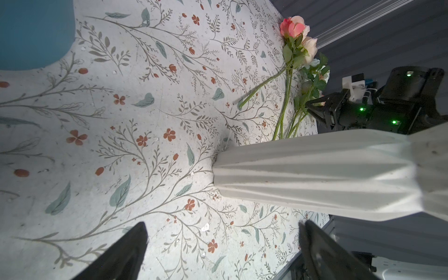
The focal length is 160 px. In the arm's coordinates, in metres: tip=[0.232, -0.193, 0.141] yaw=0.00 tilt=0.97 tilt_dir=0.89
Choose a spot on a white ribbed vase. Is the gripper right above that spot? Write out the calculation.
White ribbed vase: pixel (315, 174)
Going straight down, the gripper lands at: (148, 206)
Gap right in the image ~ 0.093 m
Gap up in the image ~ 0.032 m
Image right, in the arm's axes = (cos(yaw), sin(yaw)) = (cos(0.00), sin(0.00)) = (1.000, 0.000)
Image up, in the arm's axes = (-sin(yaw), cos(yaw)) = (0.000, 1.000)
Move = gap right * image right + gap up * image up = 0.093 * (1.000, 0.000) + 0.032 * (0.000, 1.000) = (0.093, 0.032) m
Goal = tip + move = (0.232, -0.193) + (0.093, 0.032) = (0.325, -0.161) m
Distance to move = sqrt(0.093**2 + 0.032**2) = 0.098 m
Lined up (within 0.02 m)? 0.098 >= 0.02, so no
